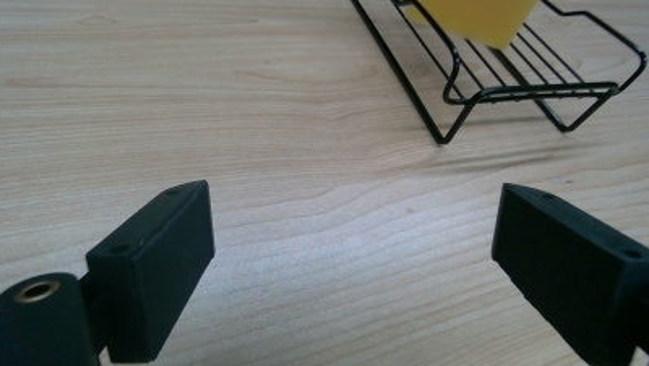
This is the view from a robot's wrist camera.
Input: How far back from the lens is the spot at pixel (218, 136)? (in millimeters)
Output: 187 mm or so.
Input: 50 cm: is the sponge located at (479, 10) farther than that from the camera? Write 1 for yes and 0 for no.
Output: 0
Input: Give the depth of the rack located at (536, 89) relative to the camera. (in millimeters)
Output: The depth is 191 mm.
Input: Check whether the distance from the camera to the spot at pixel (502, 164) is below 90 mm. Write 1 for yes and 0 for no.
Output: 0
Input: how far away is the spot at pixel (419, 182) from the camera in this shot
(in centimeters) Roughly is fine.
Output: That's 20 cm.
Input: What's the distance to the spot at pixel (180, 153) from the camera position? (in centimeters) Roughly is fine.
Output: About 18 cm from the camera.
